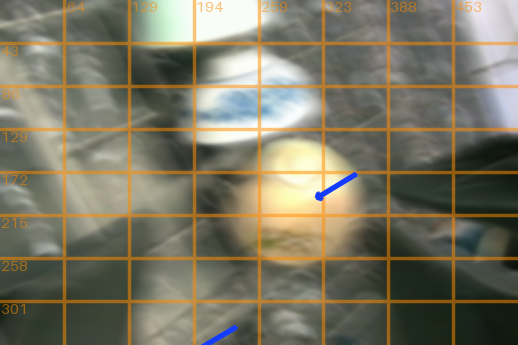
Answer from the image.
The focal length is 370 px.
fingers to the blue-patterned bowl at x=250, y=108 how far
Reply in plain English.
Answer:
The blue-patterned bowl at x=250, y=108 lies roughly 13.8 centimetres from the fingertips.
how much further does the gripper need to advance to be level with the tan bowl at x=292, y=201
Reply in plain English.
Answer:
For the fingertips to be even with the tan bowl at x=292, y=201, the arm must advance 8.0 centimetres.
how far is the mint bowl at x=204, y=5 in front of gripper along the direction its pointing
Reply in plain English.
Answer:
The approach-axis offset between the TCP and the mint bowl at x=204, y=5 is 18.2 centimetres.
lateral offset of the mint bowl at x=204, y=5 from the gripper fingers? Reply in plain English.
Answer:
The lateral shift required before the jaws line up with the mint bowl at x=204, y=5 is 4.4 centimetres to the left.
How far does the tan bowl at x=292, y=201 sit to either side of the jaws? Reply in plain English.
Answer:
For the fingers to line up with the tan bowl at x=292, y=201, the hand should shift 2.0 centimetres to the right.
